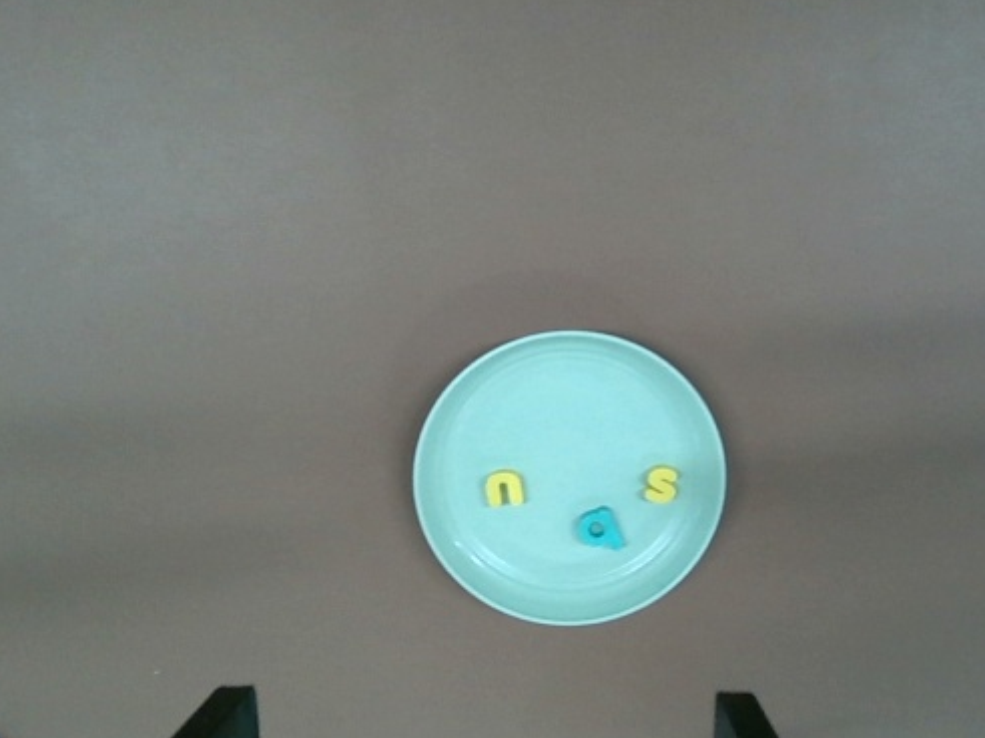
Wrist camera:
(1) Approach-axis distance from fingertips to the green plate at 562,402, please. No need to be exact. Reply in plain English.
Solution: Along the tool axis, the green plate at 562,402 sits beyond the tool tip by 14in.
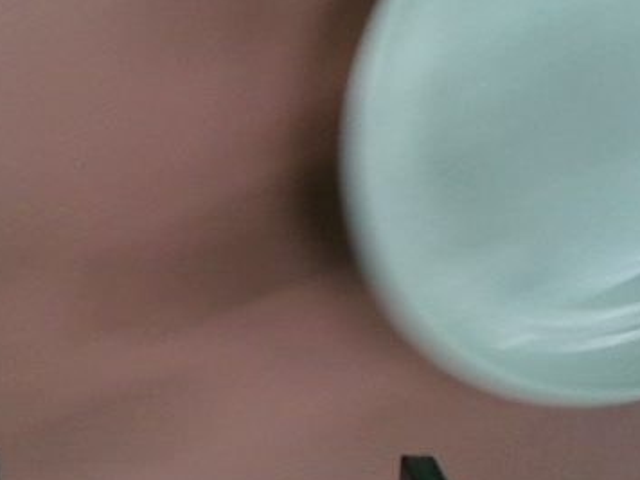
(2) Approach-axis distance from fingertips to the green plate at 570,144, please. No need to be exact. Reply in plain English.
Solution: Along the tool axis, the green plate at 570,144 sits beyond the tool tip by 3in.
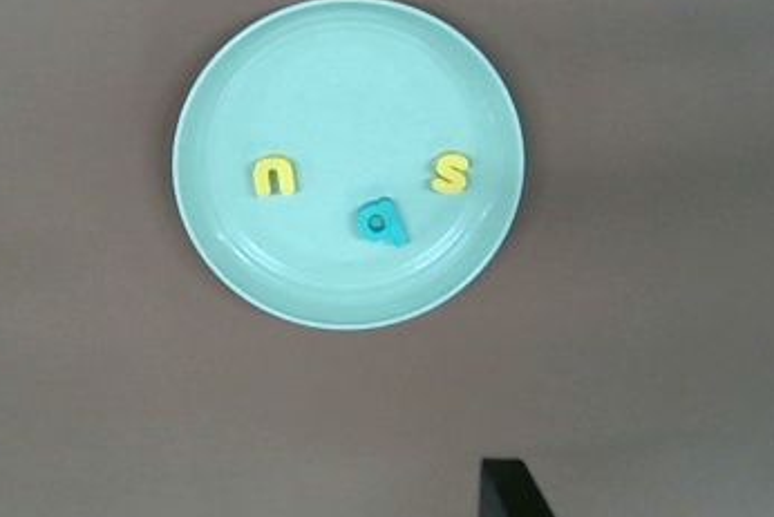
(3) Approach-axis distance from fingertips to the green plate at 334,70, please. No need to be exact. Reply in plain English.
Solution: Along the tool axis, the green plate at 334,70 sits beyond the tool tip by 13in.
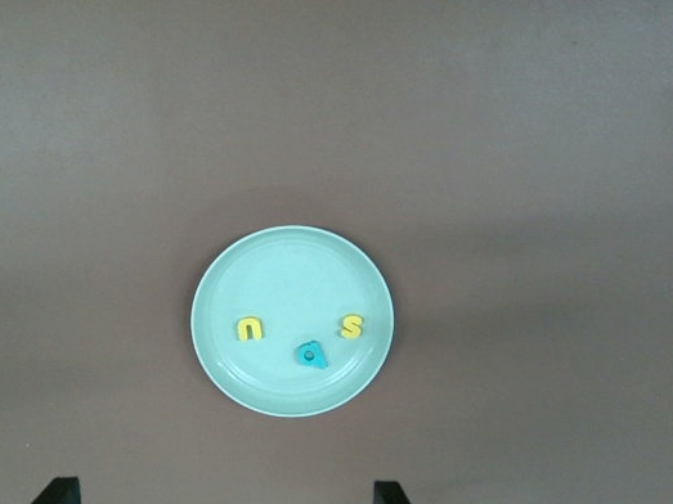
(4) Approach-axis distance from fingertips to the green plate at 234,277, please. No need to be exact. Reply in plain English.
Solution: Along the tool axis, the green plate at 234,277 sits beyond the tool tip by 13in.
